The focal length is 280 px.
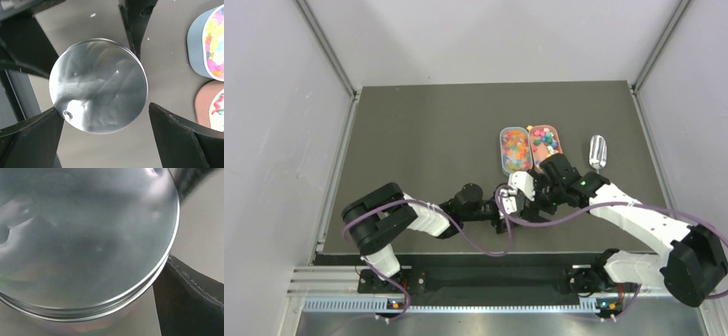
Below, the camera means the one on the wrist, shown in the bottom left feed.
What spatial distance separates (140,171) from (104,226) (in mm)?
26

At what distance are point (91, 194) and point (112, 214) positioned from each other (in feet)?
0.037

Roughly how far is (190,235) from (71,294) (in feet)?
0.450

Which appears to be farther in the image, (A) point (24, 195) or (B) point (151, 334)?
(B) point (151, 334)

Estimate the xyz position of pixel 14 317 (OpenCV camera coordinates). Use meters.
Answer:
(-0.070, 0.046, 0.196)

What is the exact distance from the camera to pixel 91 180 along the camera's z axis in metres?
0.102

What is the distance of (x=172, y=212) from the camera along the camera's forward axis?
0.331ft

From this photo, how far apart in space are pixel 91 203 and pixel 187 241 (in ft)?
0.398

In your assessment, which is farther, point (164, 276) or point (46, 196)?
point (164, 276)

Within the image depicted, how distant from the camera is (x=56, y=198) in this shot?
9.9cm

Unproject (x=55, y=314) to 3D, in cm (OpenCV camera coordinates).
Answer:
(-1.8, 2.0, 9.0)

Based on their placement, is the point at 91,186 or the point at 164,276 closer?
the point at 91,186

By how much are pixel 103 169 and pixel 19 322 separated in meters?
0.136

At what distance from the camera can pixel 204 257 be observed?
0.660ft

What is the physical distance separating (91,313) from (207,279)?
4.5 centimetres

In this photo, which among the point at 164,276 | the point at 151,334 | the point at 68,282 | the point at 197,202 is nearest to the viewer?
the point at 68,282

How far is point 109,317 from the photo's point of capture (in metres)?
0.096

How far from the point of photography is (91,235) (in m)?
0.096

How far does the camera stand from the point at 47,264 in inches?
3.62

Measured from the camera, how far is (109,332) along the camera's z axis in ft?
0.625

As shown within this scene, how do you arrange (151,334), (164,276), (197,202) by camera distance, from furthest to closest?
1. (197,202)
2. (151,334)
3. (164,276)

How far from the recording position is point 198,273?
113mm

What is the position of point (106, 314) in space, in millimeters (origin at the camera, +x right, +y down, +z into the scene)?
(-2, 20, 94)
